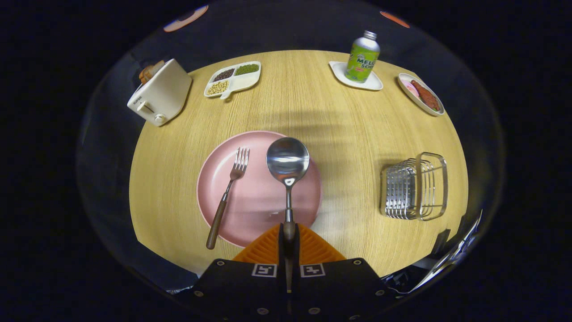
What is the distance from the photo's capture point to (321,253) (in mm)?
86

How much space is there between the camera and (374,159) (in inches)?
9.13

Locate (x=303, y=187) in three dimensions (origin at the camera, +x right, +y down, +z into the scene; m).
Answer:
(0.021, 0.035, 0.220)

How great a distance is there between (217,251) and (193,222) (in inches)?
3.18

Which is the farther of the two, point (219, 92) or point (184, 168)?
point (219, 92)

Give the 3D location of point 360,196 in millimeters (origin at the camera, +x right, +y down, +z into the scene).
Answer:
(116, 55, 218)

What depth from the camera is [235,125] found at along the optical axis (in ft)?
0.886

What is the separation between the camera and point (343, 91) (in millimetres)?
280

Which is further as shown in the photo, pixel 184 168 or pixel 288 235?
pixel 184 168

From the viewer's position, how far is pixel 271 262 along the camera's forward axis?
3.00 inches

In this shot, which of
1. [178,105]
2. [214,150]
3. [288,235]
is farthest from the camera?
[178,105]

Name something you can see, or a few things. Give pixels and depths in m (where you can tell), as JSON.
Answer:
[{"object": "cream toaster", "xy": [161, 93]}, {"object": "pink plate", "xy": [250, 205], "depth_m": 0.222}, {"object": "wire cutlery holder", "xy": [414, 188]}, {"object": "white divided dish", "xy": [232, 80], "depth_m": 0.296}, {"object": "small oval dish", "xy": [421, 94]}, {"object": "spoon", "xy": [288, 167], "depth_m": 0.150}]

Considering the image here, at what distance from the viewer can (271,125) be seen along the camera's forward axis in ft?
0.865

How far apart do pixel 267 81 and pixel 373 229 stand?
43.2cm

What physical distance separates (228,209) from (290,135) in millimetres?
182

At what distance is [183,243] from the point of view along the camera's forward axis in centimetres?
21.2

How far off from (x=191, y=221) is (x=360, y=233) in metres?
0.316

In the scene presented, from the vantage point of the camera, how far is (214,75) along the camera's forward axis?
1.062 feet
